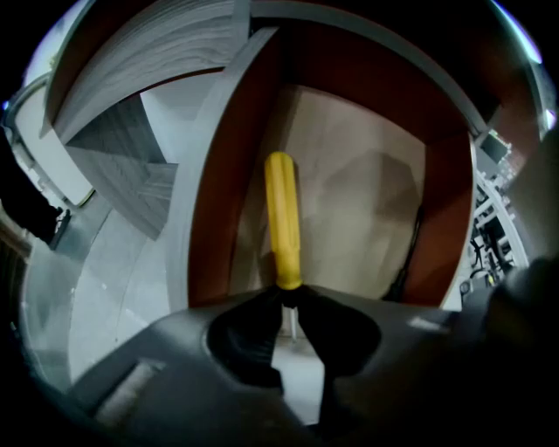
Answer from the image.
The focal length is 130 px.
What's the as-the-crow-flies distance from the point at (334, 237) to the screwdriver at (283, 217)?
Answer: 4.8 centimetres
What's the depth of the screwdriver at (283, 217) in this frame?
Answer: 9.9 centimetres
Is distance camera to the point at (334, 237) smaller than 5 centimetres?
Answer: no
